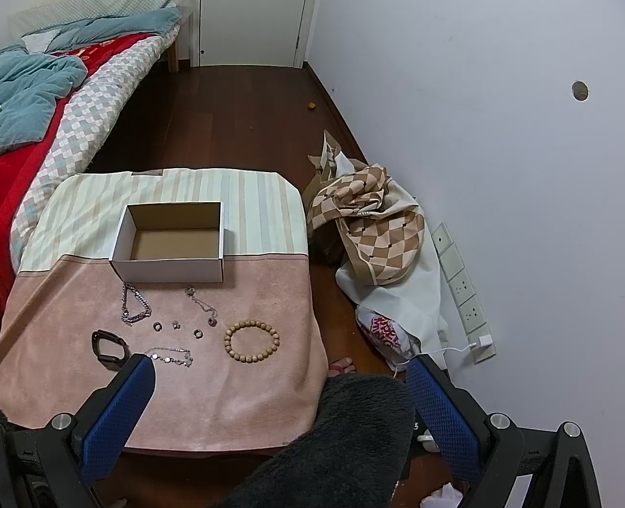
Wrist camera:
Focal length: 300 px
Question: Say the depth of the open white cardboard box at column 171, row 242. Measure in centimetres.
Answer: 49.8

Question: Depth estimate for the dark fleece garment at column 332, row 475, please. Measure in centimetres.
Answer: 27.1

Question: Has the point at column 324, row 96 got more than 400 centimetres of space between it and the camera? (yes/no)
Answer: No.

Question: I'm trying to tell which is farther from the camera, the point at column 183, row 306 or the point at column 269, row 255.
Answer: point at column 269, row 255

Question: Is the point at column 182, row 131 nearer the camera than the point at column 229, row 305, or is it the reverse?
Answer: point at column 229, row 305

Question: In three-dimensional space, how far apart are the open white cardboard box at column 171, row 242 and the point at column 71, row 166, in centimetres?
Answer: 43.1

